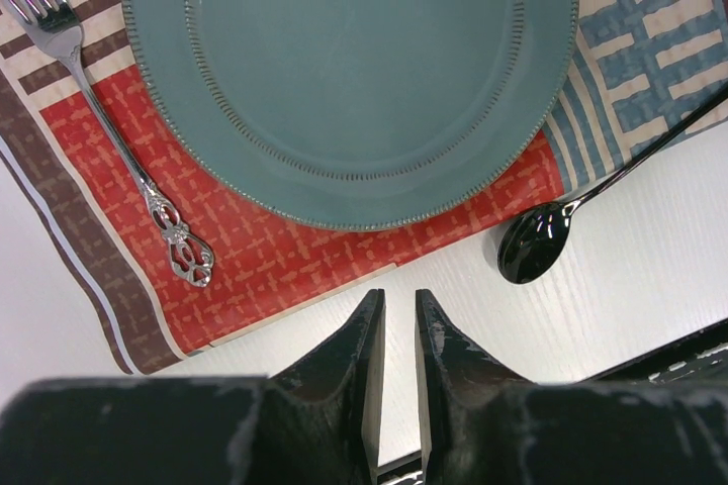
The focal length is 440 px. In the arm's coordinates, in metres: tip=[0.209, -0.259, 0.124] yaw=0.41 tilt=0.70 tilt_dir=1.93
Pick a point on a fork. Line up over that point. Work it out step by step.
Fork: at (49, 19)
Where the gripper would land: (393, 242)
Error right in the picture ≈ -0.176 m
Error up in the picture ≈ 0.119 m
Picture right, in the arm's axes = (cos(yaw), sin(yaw)) = (cos(0.41), sin(0.41)) = (0.917, 0.399)
Picture up, in the arm's axes = (-sin(yaw), cos(yaw)) = (-0.399, 0.917)
Move = error right · picture right + error up · picture up = -0.176 · (0.917, 0.399) + 0.119 · (-0.399, 0.917) = (-0.209, 0.039) m
Target = tip + move = (0.209, -0.259) + (-0.209, 0.039) = (0.000, -0.220) m
Distance to move = √((-0.209)² + 0.039²) = 0.213 m
Already lined up (within 0.02 m)? 0.213 ≥ 0.02, so no
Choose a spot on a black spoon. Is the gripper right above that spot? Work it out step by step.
Black spoon: at (536, 234)
Where the gripper would land: (393, 242)
Error right in the picture ≈ 0.081 m
Error up in the picture ≈ 0.004 m
Picture right, in the arm's axes = (cos(yaw), sin(yaw)) = (cos(0.41), sin(0.41)) = (0.917, 0.399)
Picture up, in the arm's axes = (-sin(yaw), cos(yaw)) = (-0.399, 0.917)
Move = error right · picture right + error up · picture up = 0.081 · (0.917, 0.399) + 0.004 · (-0.399, 0.917) = (0.073, 0.036) m
Target = tip + move = (0.209, -0.259) + (0.073, 0.036) = (0.282, -0.223) m
Distance to move = √(0.073² + 0.036²) = 0.081 m
Lined up (within 0.02 m)? 0.081 ≥ 0.02, so no
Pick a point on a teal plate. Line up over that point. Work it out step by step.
Teal plate: at (355, 108)
Where the gripper would land: (393, 242)
Error right in the picture ≈ -0.020 m
Error up in the picture ≈ 0.074 m
Picture right, in the arm's axes = (cos(yaw), sin(yaw)) = (cos(0.41), sin(0.41)) = (0.917, 0.399)
Picture up, in the arm's axes = (-sin(yaw), cos(yaw)) = (-0.399, 0.917)
Move = error right · picture right + error up · picture up = -0.020 · (0.917, 0.399) + 0.074 · (-0.399, 0.917) = (-0.048, 0.060) m
Target = tip + move = (0.209, -0.259) + (-0.048, 0.060) = (0.161, -0.199) m
Distance to move = √((-0.048)² + 0.060²) = 0.077 m
Already lined up (within 0.02 m)? 0.077 ≥ 0.02, so no
